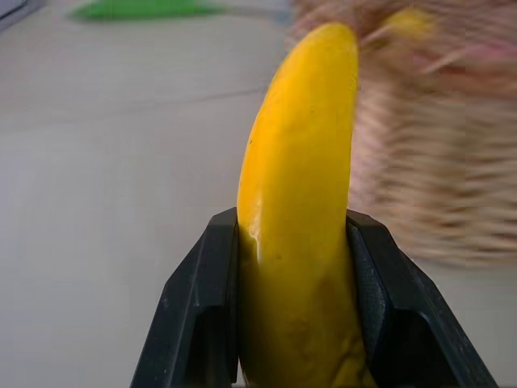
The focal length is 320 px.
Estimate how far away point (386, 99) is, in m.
0.125
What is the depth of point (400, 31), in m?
0.109
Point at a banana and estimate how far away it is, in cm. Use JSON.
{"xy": [300, 339], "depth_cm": 6.4}
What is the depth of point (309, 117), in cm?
8.4
